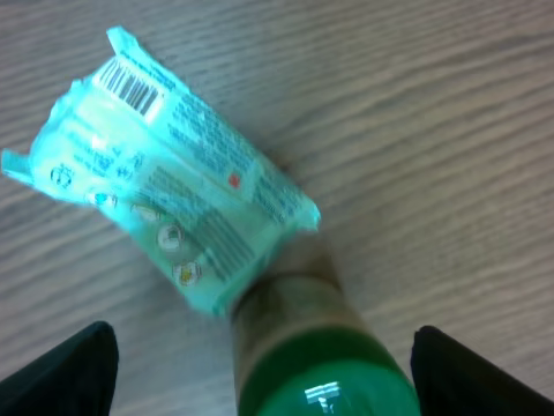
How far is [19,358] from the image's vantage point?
18.6 cm

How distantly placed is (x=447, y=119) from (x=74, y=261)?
0.672ft

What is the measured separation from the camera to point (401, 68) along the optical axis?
0.191 metres

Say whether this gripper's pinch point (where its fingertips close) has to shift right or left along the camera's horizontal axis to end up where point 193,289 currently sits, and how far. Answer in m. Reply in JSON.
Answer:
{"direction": "left", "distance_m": 0.035}

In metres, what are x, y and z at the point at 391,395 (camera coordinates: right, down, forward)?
(0.038, 0.063, 0.125)

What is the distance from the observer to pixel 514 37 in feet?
0.647

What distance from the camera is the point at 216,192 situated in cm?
15.8

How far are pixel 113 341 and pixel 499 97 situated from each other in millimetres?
215

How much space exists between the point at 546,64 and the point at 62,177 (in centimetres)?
24.8

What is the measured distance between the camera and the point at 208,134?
158mm

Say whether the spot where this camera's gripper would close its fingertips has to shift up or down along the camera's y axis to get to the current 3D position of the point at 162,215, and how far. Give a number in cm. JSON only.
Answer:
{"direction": "up", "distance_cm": 3.1}

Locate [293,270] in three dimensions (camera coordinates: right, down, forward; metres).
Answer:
(0.009, 0.034, 0.201)

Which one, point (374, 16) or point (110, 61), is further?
point (374, 16)

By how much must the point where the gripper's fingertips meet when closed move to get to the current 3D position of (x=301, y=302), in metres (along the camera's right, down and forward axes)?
(0.012, 0.006, 0.068)

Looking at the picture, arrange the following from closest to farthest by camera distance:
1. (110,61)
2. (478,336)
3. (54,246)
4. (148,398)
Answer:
(110,61)
(54,246)
(148,398)
(478,336)

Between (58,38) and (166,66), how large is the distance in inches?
1.89

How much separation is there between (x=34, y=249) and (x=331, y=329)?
146 mm

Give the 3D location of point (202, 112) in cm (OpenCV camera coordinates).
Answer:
(-3.2, -4.0, 15.8)

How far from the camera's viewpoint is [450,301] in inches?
8.63

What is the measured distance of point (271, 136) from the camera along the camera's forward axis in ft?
0.613

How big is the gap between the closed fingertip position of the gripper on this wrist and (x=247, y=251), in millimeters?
68

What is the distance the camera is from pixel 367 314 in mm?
213

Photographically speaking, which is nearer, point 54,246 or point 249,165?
point 249,165

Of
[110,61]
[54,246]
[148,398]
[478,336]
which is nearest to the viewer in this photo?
[110,61]

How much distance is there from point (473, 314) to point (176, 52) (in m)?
0.219

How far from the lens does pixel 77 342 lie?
0.078 m

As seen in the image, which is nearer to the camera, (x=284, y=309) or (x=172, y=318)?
(x=284, y=309)
